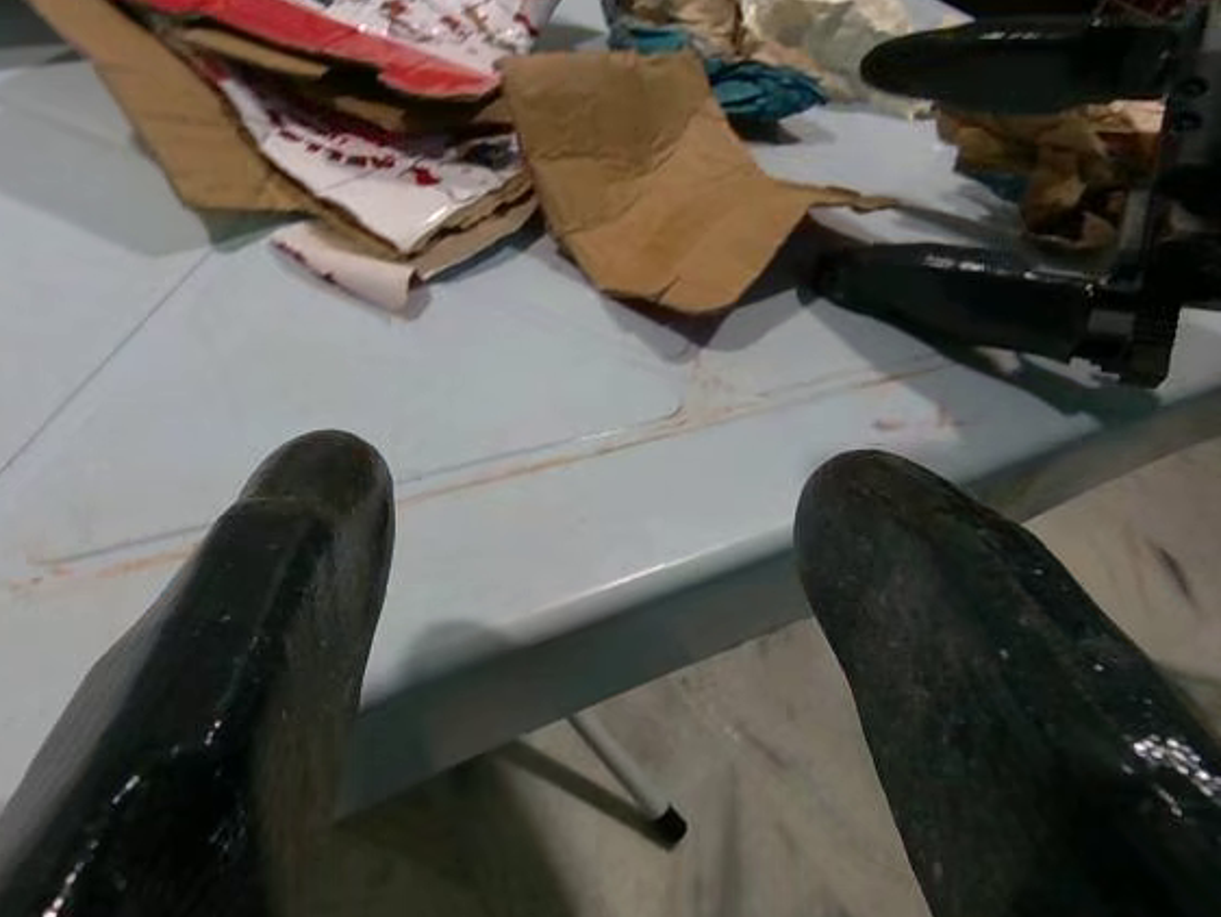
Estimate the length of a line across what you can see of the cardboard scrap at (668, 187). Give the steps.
Physical span ~ 8.0 cm
Edge pixels: (506, 66), (767, 261)
Apparent span = sqrt((767 - 506)**2 + (261 - 66)**2) = 326 px
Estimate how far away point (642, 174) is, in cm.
25.8
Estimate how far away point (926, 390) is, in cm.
21.4
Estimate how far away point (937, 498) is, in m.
0.08
